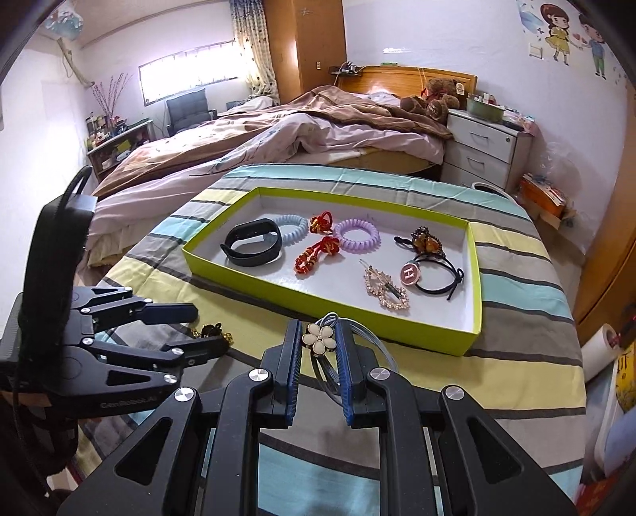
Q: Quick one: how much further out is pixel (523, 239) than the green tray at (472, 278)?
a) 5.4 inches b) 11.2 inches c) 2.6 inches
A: c
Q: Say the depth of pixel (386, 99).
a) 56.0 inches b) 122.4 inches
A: a
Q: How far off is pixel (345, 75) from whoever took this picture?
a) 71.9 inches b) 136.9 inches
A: a
